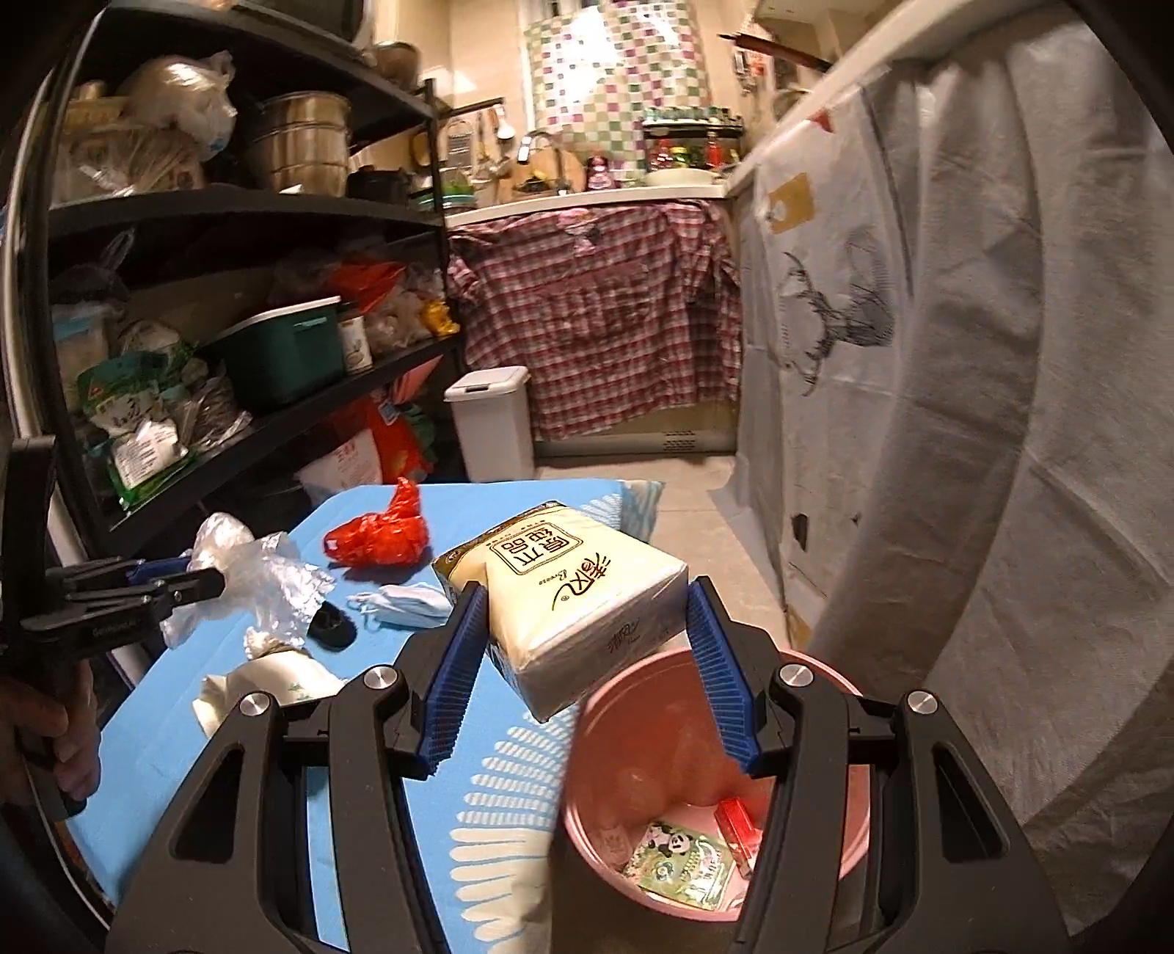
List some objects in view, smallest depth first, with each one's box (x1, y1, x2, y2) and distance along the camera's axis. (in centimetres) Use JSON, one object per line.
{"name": "clear plastic bag", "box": [161, 513, 335, 659], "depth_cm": 20.1}
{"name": "black plastic object", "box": [307, 602, 357, 650], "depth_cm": 34.7}
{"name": "blue face mask", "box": [348, 583, 452, 630], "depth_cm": 36.5}
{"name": "pink trash bin", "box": [564, 649, 870, 922], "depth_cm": 38.6}
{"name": "red plastic bag", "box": [323, 478, 429, 567], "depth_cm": 44.2}
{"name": "green plastic container", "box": [200, 296, 345, 413], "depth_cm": 59.2}
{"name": "stainless steel pot", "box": [258, 163, 349, 197], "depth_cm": 65.9}
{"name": "red plastic bag", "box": [332, 389, 433, 484], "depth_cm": 104.5}
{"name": "white trash can", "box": [445, 366, 535, 483], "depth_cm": 113.6}
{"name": "plaid shirt", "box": [449, 202, 741, 440], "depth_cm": 119.7}

